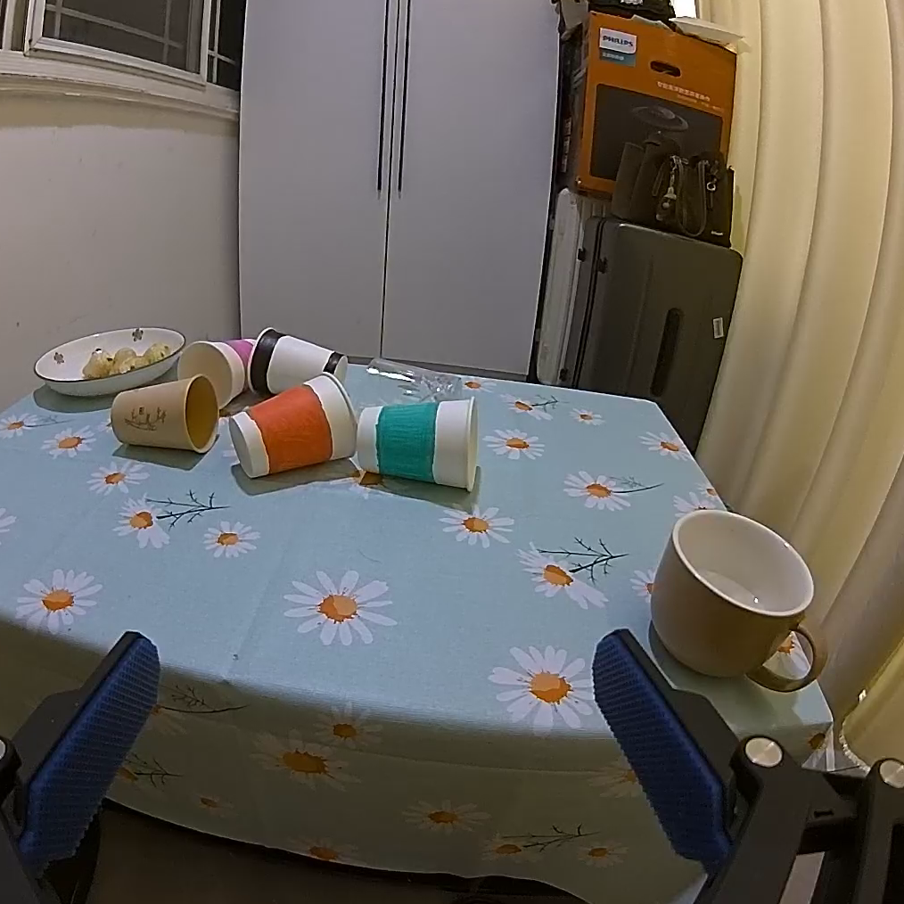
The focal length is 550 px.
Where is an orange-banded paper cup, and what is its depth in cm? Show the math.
Location: (301, 425)
Edge pixels: (234, 443), (353, 409)
Apparent span = sqrt((353 - 234)**2 + (443 - 409)**2) = 124 px
Physical span ~ 10.1 cm
Distance from the camera = focal length * physical span / apparent span = 550 * 10.1 / 124 = 44.8 cm
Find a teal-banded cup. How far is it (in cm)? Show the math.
Location: (415, 441)
Edge pixels: (356, 440), (476, 444)
Apparent span = sqrt((476 - 356)**2 + (444 - 440)**2) = 120 px
Physical span ~ 9.6 cm
Distance from the camera = focal length * physical span / apparent span = 550 * 9.6 / 120 = 44.0 cm
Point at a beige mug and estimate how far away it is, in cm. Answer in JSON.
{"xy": [718, 606], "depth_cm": 24.3}
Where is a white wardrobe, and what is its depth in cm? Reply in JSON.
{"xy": [401, 27], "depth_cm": 124.7}
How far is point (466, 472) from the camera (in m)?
0.420
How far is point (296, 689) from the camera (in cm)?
27.5
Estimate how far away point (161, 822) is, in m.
0.558
